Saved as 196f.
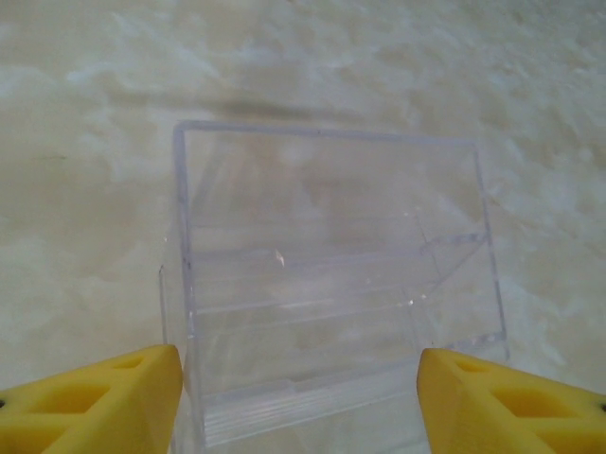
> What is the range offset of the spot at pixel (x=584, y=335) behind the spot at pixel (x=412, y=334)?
42mm
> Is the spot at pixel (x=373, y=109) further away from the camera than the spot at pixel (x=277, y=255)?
Yes
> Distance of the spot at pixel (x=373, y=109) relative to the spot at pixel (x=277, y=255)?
106mm
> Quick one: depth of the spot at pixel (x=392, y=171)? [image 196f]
199mm
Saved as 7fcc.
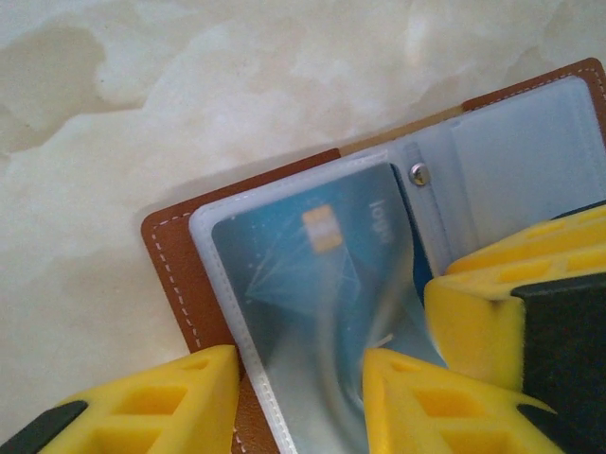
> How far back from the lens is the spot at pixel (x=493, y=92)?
126mm
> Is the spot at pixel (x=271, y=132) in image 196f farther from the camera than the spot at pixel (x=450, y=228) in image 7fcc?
Yes
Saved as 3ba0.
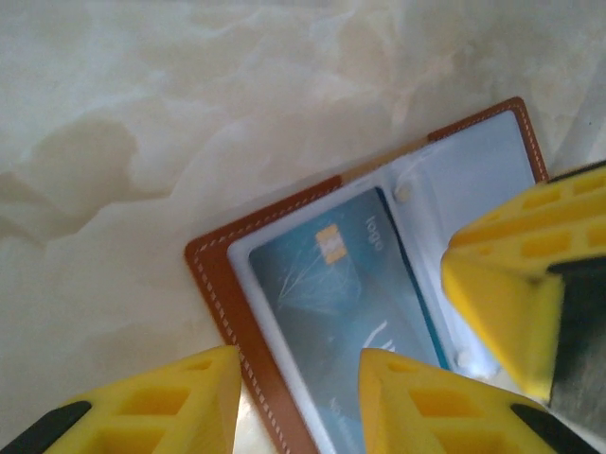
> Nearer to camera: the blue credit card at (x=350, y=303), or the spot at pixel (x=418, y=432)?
The spot at pixel (x=418, y=432)
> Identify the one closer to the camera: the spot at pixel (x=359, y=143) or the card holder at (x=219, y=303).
The card holder at (x=219, y=303)
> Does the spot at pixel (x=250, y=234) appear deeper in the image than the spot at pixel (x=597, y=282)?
Yes
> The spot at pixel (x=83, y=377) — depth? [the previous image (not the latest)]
92mm
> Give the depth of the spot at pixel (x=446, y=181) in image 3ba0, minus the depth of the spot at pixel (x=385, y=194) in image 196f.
-46mm
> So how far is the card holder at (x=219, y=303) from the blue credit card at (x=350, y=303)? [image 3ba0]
42mm
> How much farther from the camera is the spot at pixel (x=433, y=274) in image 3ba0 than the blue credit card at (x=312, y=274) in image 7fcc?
43mm
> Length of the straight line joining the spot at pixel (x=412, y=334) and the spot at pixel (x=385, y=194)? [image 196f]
70mm
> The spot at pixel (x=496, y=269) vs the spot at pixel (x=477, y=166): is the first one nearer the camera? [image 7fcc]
Yes
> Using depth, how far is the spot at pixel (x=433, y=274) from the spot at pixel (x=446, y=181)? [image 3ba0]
38mm
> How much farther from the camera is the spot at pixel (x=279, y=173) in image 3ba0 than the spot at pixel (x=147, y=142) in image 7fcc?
26mm
